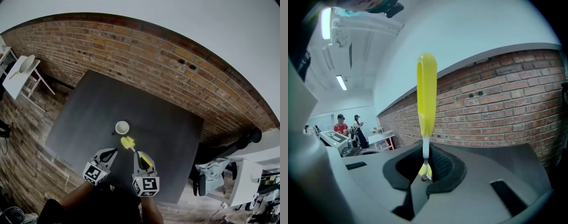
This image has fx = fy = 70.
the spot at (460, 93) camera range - 0.506 meters
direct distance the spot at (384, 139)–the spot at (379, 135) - 0.213 meters
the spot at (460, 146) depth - 0.554 meters
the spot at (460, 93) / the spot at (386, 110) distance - 2.014 meters
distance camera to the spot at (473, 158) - 0.360 meters
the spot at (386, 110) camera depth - 1.795 meters
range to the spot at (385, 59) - 1.228 meters
